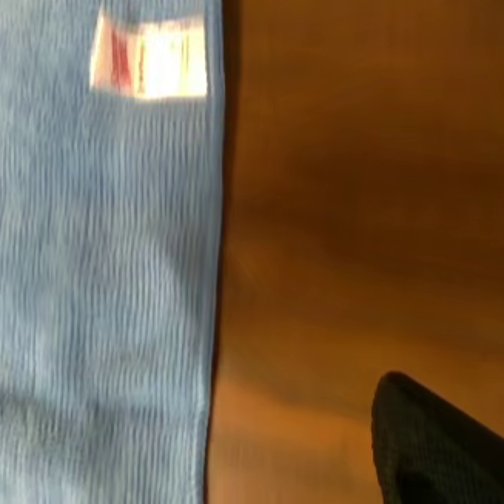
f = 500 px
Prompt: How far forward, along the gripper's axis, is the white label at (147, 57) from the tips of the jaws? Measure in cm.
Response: 9.4 centimeters

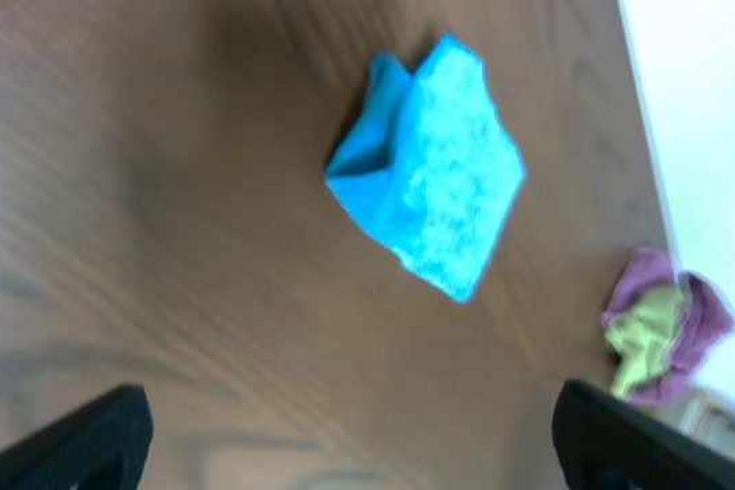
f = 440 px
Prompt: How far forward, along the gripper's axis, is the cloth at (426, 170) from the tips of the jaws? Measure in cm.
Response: 21.1 centimeters

